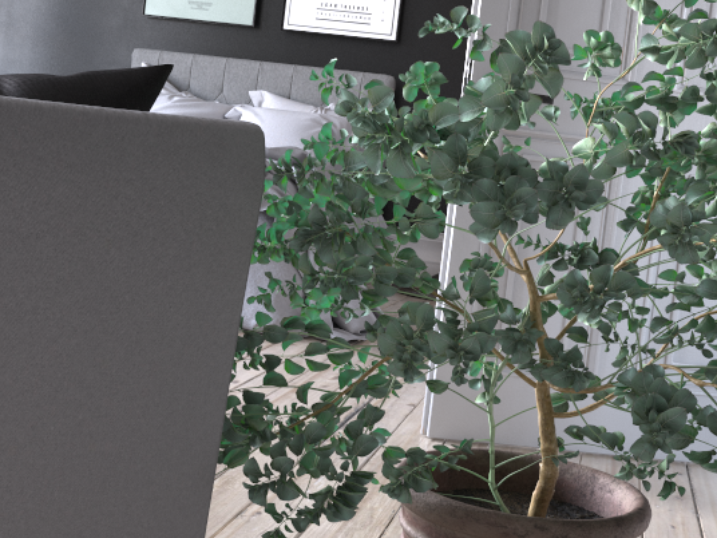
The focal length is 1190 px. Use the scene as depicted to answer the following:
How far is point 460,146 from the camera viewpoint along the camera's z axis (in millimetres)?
1133

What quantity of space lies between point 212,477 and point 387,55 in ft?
21.6

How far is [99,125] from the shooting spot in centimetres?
117

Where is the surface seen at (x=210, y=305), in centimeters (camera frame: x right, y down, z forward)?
(-16, 4, 127)

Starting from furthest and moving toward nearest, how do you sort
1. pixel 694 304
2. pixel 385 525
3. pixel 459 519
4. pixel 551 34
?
pixel 385 525 → pixel 459 519 → pixel 694 304 → pixel 551 34

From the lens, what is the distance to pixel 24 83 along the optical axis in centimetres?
132

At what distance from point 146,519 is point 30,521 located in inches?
5.2

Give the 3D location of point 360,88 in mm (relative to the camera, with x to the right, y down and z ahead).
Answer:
(14, -1158, 7592)

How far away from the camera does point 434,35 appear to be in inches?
300

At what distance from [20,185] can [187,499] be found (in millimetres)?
408

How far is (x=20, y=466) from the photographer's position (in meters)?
1.17

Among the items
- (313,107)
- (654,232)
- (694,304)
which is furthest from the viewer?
(313,107)

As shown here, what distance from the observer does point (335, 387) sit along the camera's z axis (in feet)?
13.0

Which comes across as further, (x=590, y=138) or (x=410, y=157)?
(x=590, y=138)

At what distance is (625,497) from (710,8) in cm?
200

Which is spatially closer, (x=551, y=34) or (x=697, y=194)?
(x=551, y=34)

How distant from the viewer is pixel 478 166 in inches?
44.7

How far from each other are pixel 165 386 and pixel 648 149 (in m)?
0.55

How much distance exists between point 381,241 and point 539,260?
1.25 ft

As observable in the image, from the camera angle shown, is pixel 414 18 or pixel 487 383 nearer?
pixel 487 383

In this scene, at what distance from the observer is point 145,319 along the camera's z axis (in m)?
1.21

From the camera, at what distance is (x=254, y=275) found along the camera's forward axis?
4931 mm

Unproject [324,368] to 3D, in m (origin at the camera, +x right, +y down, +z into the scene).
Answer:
(-0.04, 0.13, 1.56)
